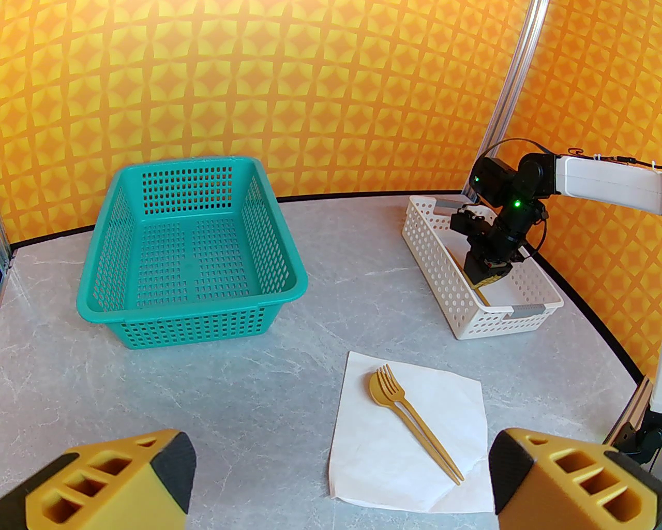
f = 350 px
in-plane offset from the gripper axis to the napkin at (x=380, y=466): right: 0.062 m / down: 0.255 m
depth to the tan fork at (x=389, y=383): 0.410 m
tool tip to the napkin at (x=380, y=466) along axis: 0.141 m
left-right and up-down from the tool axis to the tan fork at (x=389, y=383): right: 0.085 m / down: 0.221 m
